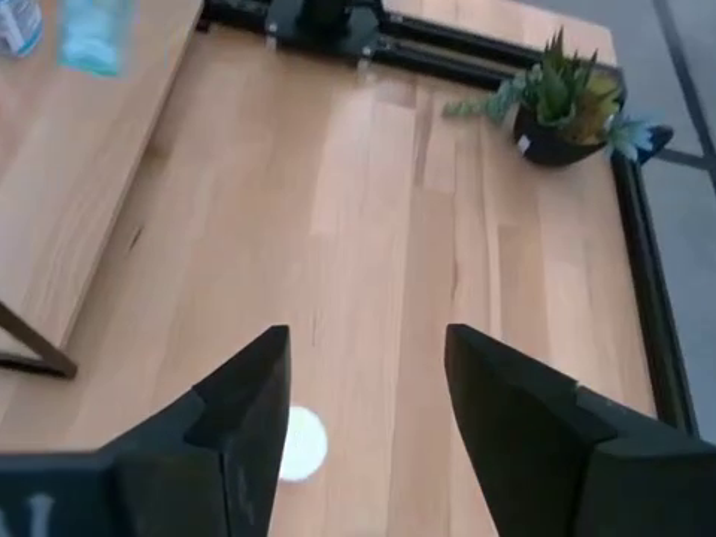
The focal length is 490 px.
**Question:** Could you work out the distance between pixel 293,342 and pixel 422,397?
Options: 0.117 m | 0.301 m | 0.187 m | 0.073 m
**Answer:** 0.117 m

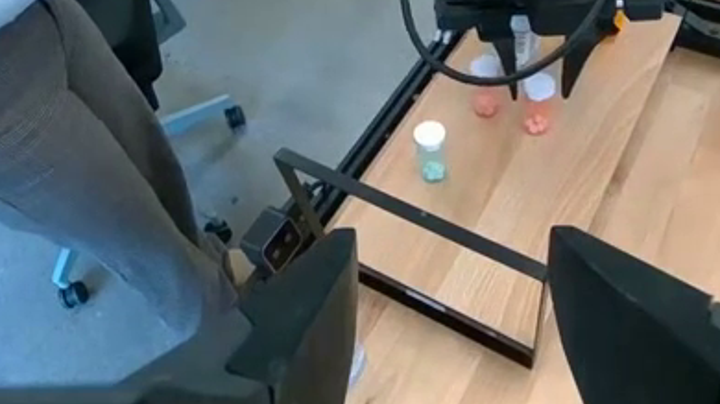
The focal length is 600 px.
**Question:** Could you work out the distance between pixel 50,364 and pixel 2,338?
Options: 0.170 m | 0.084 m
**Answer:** 0.170 m

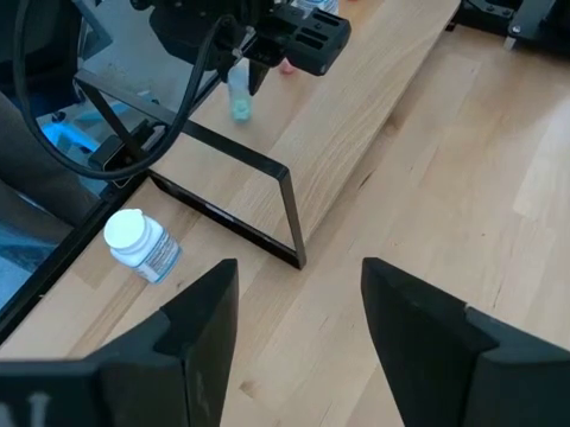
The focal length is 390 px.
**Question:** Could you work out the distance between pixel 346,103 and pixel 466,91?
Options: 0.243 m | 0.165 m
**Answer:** 0.165 m

